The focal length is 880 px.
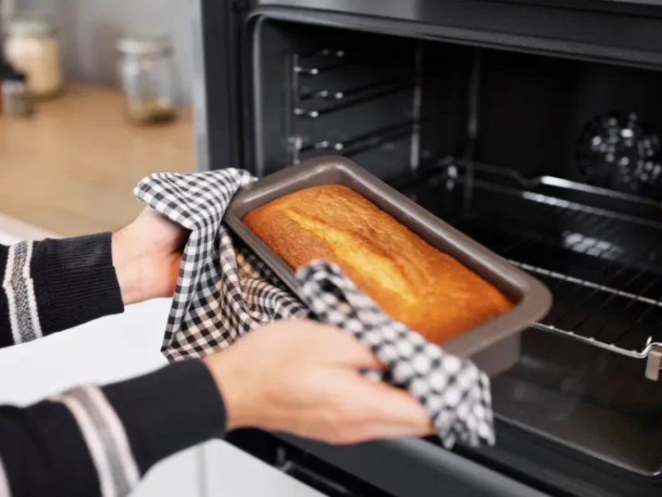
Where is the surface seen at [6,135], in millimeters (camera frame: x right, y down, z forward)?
(-658, -228, 1784)

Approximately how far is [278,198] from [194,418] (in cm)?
34

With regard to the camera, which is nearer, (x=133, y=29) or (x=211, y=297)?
(x=211, y=297)

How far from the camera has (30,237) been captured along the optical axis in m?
1.35

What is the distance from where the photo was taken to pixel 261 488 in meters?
1.20

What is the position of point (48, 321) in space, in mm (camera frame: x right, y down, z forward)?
(-297, 76, 924)

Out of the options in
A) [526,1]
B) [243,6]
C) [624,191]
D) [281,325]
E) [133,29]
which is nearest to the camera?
[281,325]

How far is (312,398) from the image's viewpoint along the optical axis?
2.15 ft

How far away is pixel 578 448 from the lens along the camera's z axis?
3.11ft

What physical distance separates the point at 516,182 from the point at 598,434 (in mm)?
485

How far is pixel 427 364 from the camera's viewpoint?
0.64 metres

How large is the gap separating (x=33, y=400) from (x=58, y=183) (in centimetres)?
37

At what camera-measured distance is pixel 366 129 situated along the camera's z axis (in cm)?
125

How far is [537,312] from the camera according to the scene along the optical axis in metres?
0.71

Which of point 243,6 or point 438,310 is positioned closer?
point 438,310

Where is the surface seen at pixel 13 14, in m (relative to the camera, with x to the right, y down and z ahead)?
(-0.79, -0.58, 2.18)

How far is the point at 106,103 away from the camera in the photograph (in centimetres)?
199

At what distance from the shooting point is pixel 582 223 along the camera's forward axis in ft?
4.29

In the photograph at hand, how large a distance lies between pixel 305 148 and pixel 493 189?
359mm

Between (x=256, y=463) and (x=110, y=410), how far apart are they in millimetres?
565

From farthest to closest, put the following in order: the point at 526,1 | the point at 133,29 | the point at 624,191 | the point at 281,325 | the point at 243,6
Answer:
the point at 133,29
the point at 624,191
the point at 243,6
the point at 526,1
the point at 281,325

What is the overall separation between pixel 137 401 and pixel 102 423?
30mm
